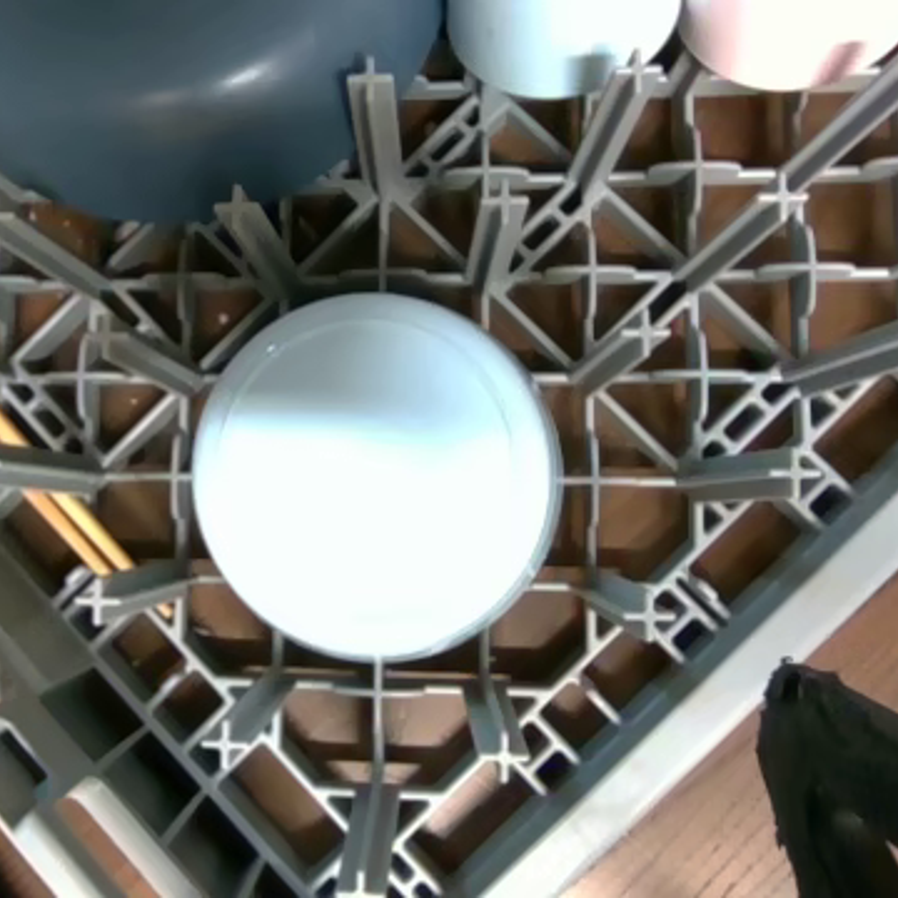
How far ahead of the fingertips is the white cup located at (542, 48), measured along the gripper's pointing direction?
(1) 383 mm
(2) 716 mm
(3) 205 mm
(4) 1336 mm
(3) 205 mm
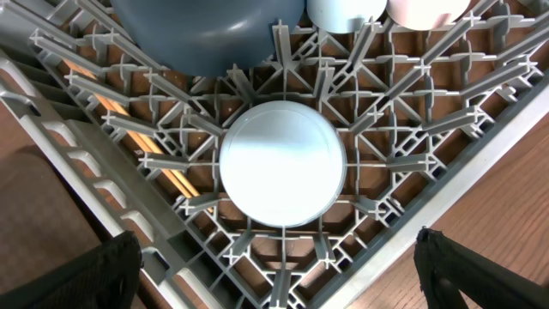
How far ahead of the fingertips is the white cup located at (418, 14), measured along the gripper's pointing direction?
(1) 299 mm
(2) 205 mm
(2) 205 mm
